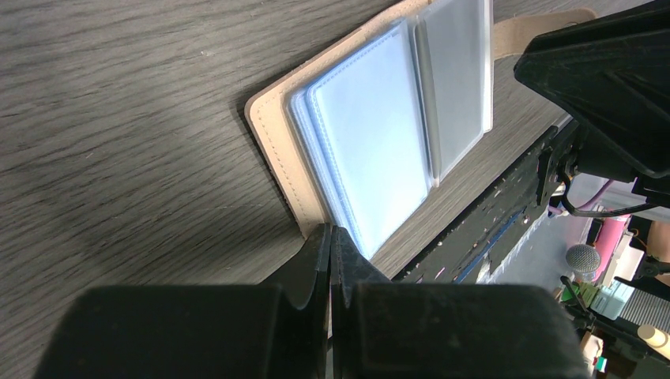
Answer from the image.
Guess how far the spot at pixel 264,265 is from the lens. (Unit: centimetres) About 13.9 cm.
Guess how far the spot at pixel 239,178 is from the lens. (Unit: centimetres) About 11.9 cm.
Guess how far the spot at pixel 58,61 is from the lens. (Unit: centimetres) About 7.8 cm.
Guess how far the spot at pixel 222,241 is from the lens. (Unit: centimetres) About 12.2 cm.
Guess how far the spot at pixel 307,89 is from the lens. (Unit: centimetres) About 11.4 cm.
